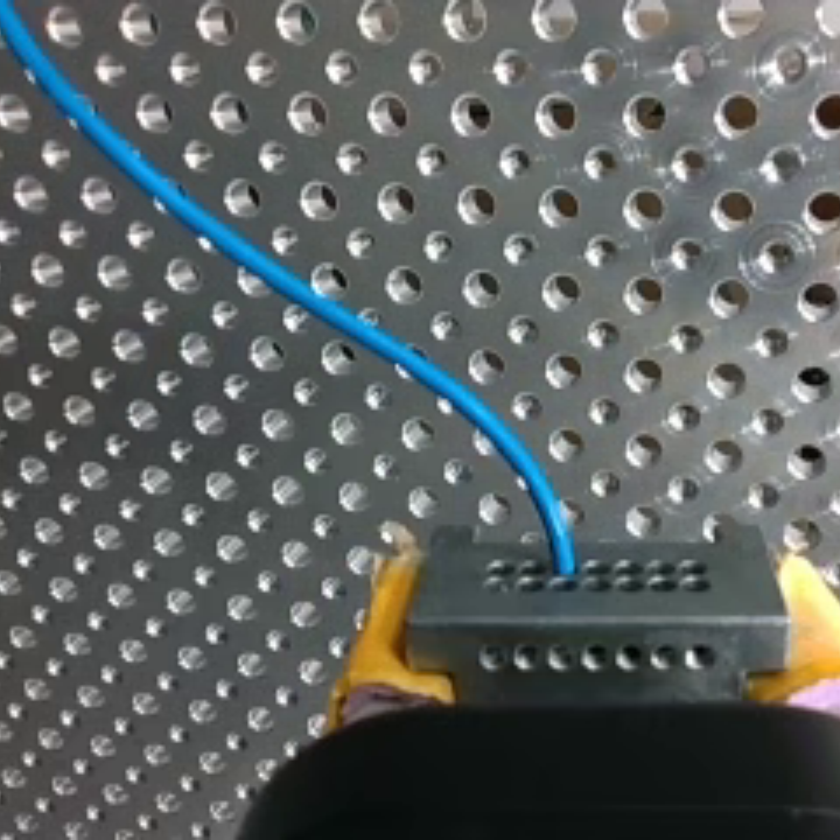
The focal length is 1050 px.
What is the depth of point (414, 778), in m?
0.077
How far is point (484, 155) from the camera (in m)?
0.244
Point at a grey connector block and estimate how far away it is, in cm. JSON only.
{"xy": [642, 631], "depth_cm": 11.0}
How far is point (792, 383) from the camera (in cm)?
25.0
